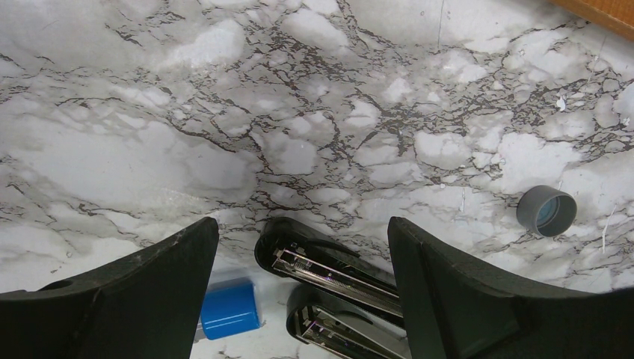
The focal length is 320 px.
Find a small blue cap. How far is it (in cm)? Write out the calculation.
Location: (229, 318)
Edge pixels: (223, 288), (234, 334)
Size in the image = √((234 − 223)² + (334 − 288)²) = 47 px
True size ≈ 2.7 cm
Distance from the camera = focal length × true size ÷ size in the image = 320 × 2.7 ÷ 47 = 18.4 cm
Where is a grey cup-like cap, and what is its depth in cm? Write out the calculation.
Location: (546, 207)
Edge pixels: (519, 200), (572, 221)
Size in the image = √((572 − 519)² + (221 − 200)²) = 57 px
True size ≈ 3.7 cm
Distance from the camera = focal length × true size ÷ size in the image = 320 × 3.7 ÷ 57 = 20.8 cm
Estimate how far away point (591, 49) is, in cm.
19.7
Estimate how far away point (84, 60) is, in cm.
15.5
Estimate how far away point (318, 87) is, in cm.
17.7
